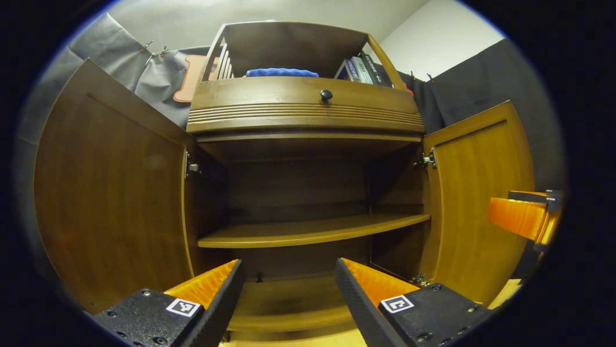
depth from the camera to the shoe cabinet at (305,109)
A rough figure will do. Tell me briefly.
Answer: Its depth is about 32 centimetres.
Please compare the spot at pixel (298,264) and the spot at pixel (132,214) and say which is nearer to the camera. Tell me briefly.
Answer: The spot at pixel (132,214) is nearer the lens.
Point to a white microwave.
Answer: I can't answer that: there isn't a white microwave in the photo.
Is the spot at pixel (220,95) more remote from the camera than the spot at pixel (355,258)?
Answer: no
